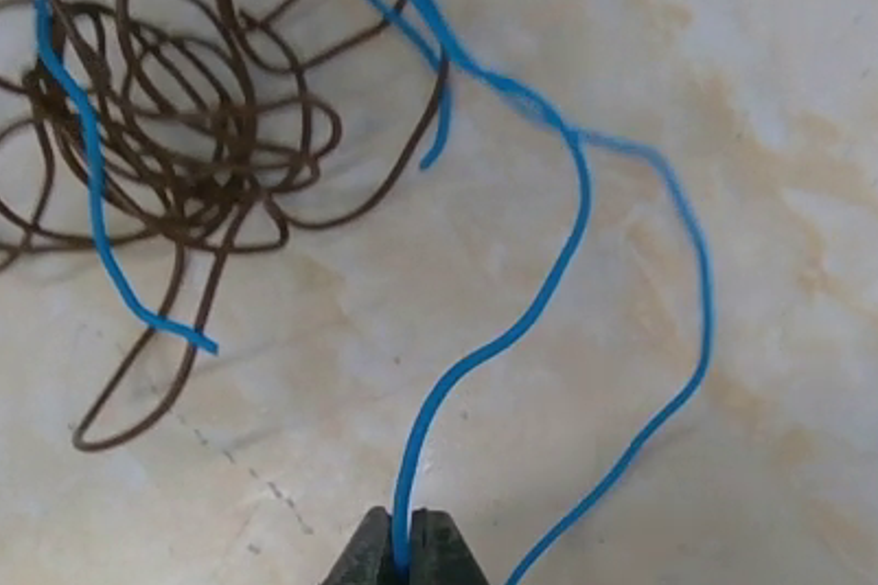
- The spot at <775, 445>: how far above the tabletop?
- Roughly 0.0 cm
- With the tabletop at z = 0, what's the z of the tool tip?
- Roughly 4.5 cm
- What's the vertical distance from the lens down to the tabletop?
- Roughly 19.4 cm
